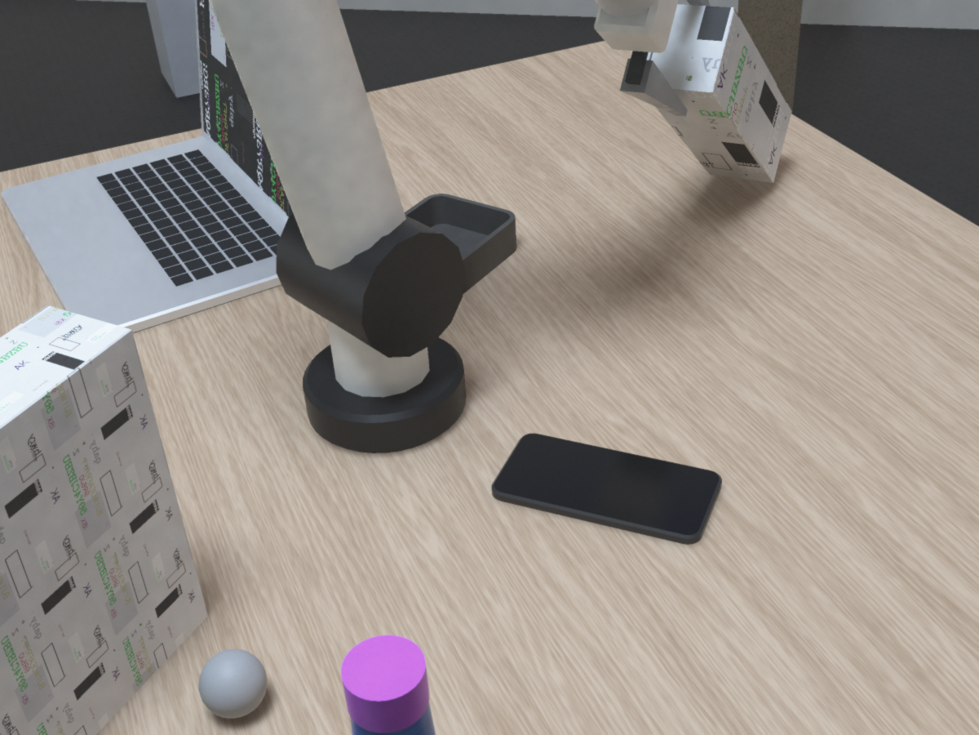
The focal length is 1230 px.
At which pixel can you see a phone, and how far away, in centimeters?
(609, 487), 84.2 centimeters

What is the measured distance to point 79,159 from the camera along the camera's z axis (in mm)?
1347

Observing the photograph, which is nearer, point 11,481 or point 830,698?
point 11,481

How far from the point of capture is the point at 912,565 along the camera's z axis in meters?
0.778

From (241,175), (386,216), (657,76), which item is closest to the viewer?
(386,216)

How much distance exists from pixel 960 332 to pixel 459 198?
457 mm

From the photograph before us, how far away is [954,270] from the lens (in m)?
1.062

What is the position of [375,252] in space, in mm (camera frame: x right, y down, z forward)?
(-76, -76, 817)

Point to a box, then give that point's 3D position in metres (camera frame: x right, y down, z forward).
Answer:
(724, 94), at (0.195, -0.227, 1.022)

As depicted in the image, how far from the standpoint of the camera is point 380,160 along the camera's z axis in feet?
2.630

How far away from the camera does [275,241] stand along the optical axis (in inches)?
45.05

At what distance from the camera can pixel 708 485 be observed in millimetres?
839

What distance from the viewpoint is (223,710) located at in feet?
2.262

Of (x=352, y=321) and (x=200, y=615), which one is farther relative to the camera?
(x=352, y=321)

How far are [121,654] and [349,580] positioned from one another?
153 mm

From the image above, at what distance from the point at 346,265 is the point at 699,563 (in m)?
0.304

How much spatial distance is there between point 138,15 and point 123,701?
4157 mm

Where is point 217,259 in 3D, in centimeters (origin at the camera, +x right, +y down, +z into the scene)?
(-24.8, -9.9, 112.3)

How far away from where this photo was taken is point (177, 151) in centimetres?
132.2
